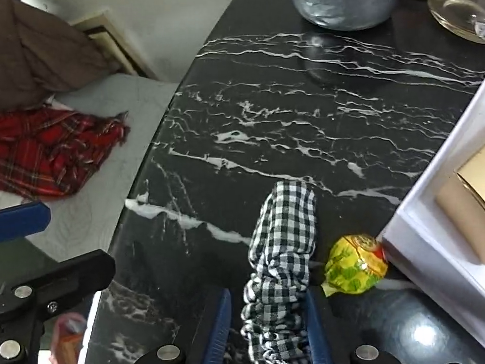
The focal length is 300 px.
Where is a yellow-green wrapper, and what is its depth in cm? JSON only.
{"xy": [355, 265], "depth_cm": 12.1}
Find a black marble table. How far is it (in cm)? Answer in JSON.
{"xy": [299, 115], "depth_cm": 17.6}
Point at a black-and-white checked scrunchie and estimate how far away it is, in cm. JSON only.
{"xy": [282, 272], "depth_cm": 10.9}
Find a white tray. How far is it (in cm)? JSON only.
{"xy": [436, 194], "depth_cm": 12.8}
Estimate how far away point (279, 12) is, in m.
0.213
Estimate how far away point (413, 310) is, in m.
0.130
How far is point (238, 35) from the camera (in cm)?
21.4
